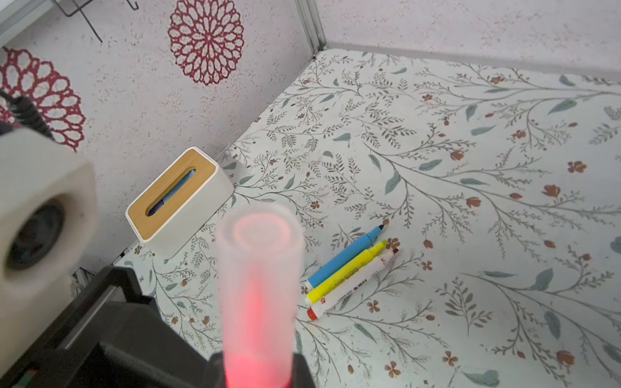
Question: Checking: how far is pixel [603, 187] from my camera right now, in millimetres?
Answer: About 390 mm

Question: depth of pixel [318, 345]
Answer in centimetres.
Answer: About 37 cm

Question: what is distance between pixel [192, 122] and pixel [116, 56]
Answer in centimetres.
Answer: About 19 cm

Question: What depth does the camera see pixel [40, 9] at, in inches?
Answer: About 15 in

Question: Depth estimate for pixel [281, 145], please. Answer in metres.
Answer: About 0.60 m

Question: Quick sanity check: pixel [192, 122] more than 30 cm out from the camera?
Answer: Yes

